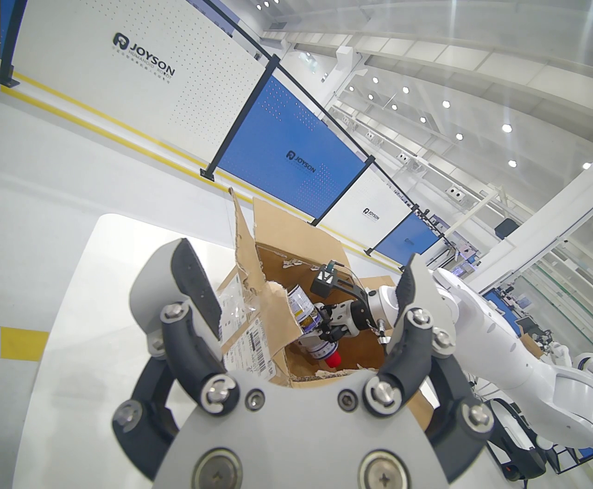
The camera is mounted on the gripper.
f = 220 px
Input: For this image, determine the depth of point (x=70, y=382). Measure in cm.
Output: 22.9 centimetres
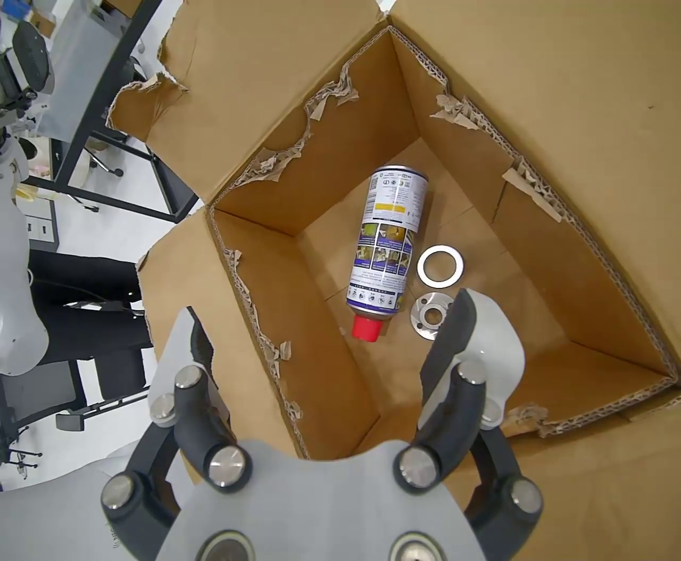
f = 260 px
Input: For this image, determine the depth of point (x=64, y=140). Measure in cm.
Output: 53.6 centimetres
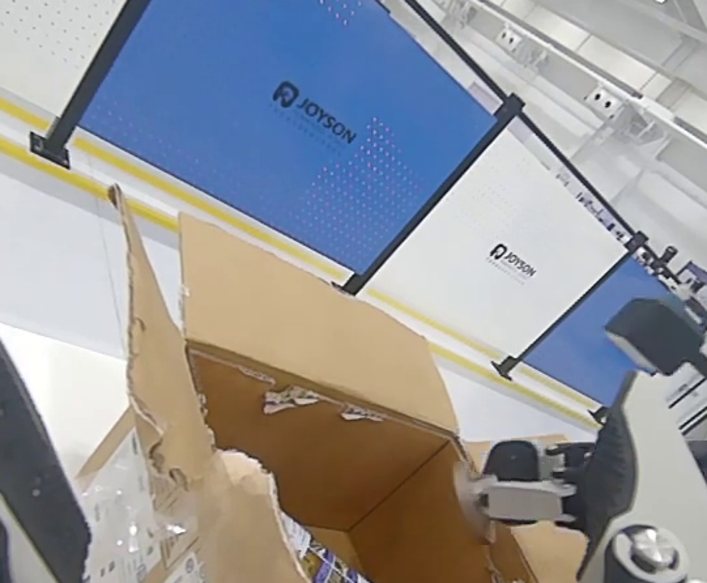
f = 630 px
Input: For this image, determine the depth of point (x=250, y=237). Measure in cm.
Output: 263.1 centimetres
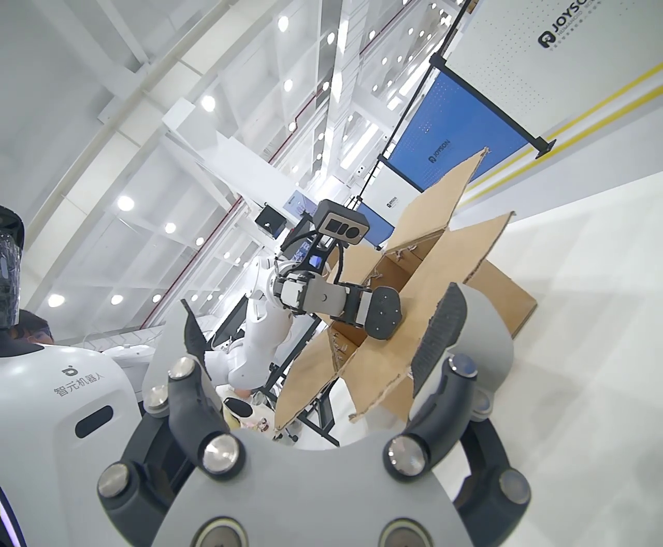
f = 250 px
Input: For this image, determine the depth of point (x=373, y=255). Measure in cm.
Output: 62.6 centimetres
